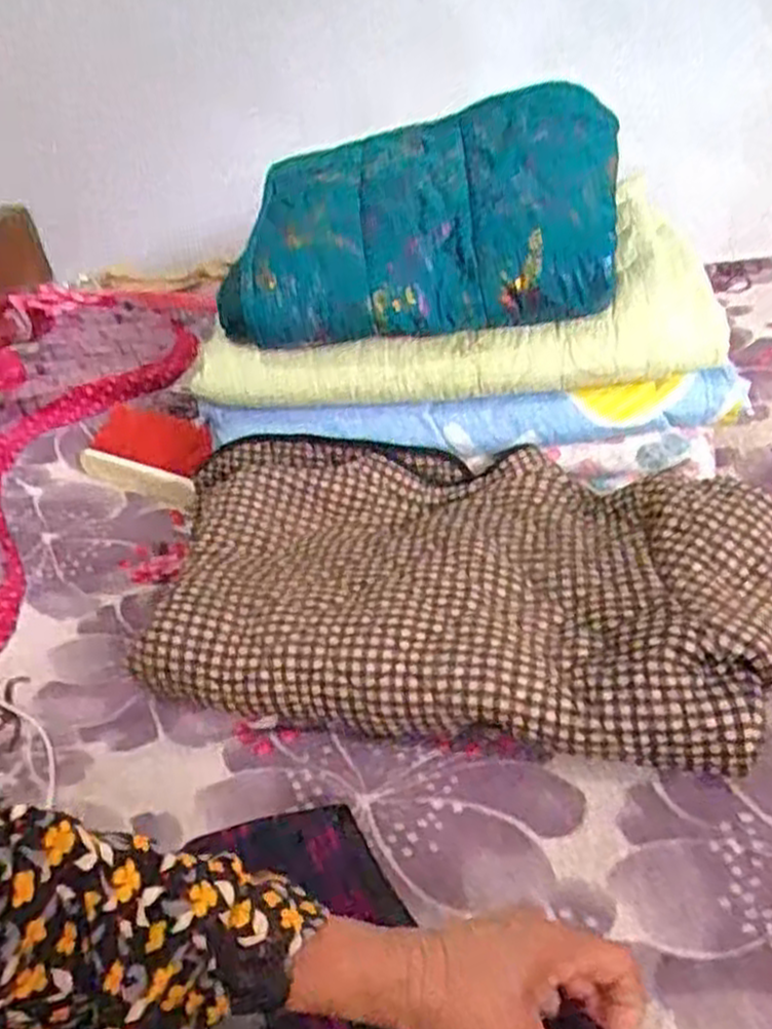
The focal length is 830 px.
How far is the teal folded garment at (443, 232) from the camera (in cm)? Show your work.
Edge pixels: (223, 282), (617, 239)
Actual span ≈ 36.1 cm
Span in pixels = √((617 - 223)² + (282 - 239)²) = 396 px
Distance from the camera = focal length · actual span / span in pixels = 830 · 36.1 / 396 = 75.7 cm
